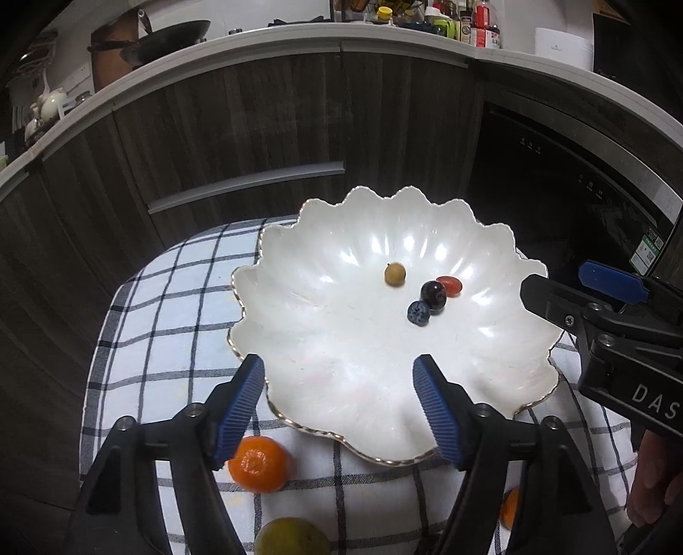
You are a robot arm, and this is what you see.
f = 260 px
**The spot at (171, 255) and the spot at (465, 297): which one is nearer to the camera?**
The spot at (465, 297).

**Depth to the spot at (447, 492), please. A rough figure will do.**
14 cm.

**Need to know if the spot at (150, 115) is further from the camera than the spot at (274, 233).**
Yes.

**Work out how far the spot at (307, 354) is from the camera's viewpoint. A rough figure will do.**
22 cm.

**Estimate how far from the lens the spot at (179, 343) is. A rough figure will do.**
23 cm.

**How much distance lies between the spot at (171, 255) and the spot at (179, 343), point to point? A rough figure will do.**
16 cm.

**Please estimate how far the spot at (465, 297) lies from the spot at (307, 354). A rough figure will do.**
17 cm.

